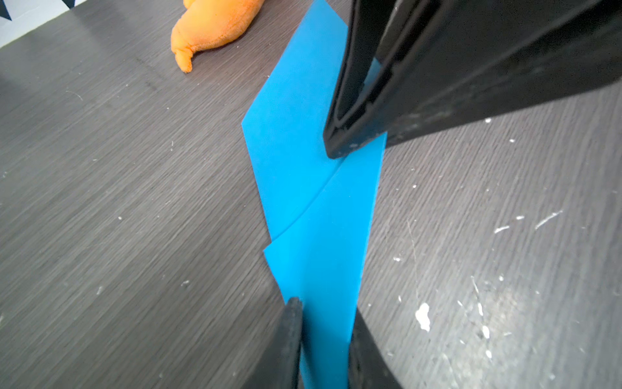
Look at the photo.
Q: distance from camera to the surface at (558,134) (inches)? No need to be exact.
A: Roughly 6 inches.
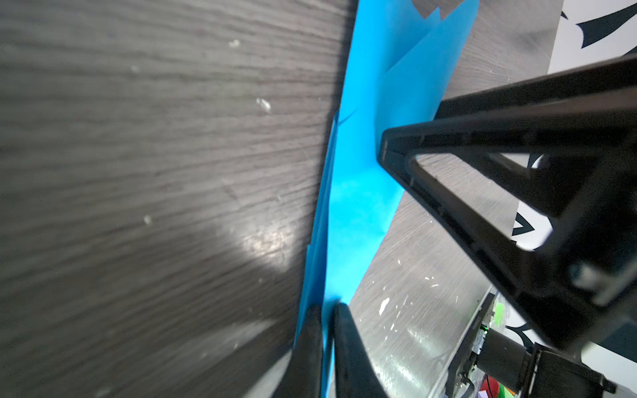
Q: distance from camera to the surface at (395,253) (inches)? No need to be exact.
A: Roughly 5 inches.
